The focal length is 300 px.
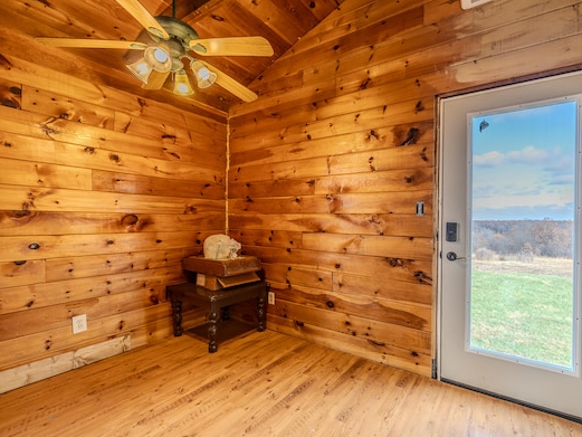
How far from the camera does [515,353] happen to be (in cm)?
175

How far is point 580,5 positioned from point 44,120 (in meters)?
3.45

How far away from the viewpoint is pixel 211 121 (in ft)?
10.8

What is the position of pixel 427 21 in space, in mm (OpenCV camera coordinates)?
(1005, -1441, 2128)

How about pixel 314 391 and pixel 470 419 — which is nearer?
pixel 470 419

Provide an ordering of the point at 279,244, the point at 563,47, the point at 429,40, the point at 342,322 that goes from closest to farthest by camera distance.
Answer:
the point at 563,47
the point at 429,40
the point at 342,322
the point at 279,244

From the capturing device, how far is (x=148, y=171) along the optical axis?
2.79m

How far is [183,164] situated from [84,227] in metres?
1.00

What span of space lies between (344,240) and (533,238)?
130cm

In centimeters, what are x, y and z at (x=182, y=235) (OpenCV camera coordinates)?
(-104, 16, 305)

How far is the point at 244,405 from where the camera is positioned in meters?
1.88

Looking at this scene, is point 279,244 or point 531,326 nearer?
point 531,326

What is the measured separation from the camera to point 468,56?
6.37ft

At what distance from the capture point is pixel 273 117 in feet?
10.0

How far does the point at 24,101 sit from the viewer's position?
7.09 feet

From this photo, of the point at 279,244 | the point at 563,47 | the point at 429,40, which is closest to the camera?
the point at 563,47

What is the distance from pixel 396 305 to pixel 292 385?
37.1 inches

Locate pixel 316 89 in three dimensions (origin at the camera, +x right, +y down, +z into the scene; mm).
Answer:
(246, -1170, 2729)

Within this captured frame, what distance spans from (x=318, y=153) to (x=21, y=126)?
2096 millimetres

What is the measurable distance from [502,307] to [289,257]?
68.9 inches

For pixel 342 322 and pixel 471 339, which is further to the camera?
pixel 342 322

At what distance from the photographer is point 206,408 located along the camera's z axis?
6.12ft

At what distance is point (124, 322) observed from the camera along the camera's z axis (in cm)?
265
